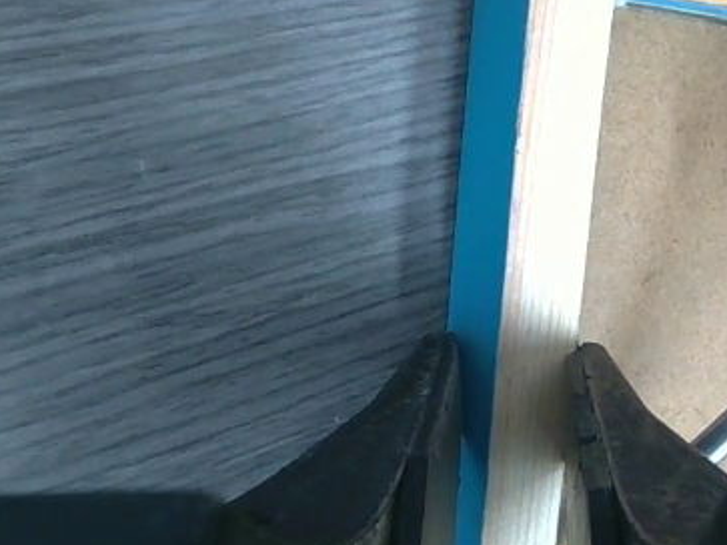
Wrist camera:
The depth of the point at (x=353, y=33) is 5.4 in.
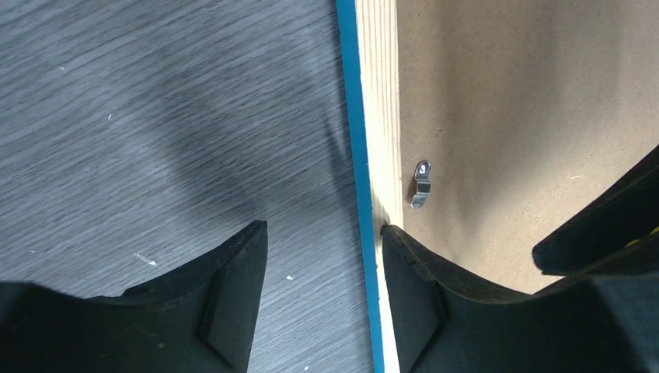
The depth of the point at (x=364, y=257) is 7.0 in.
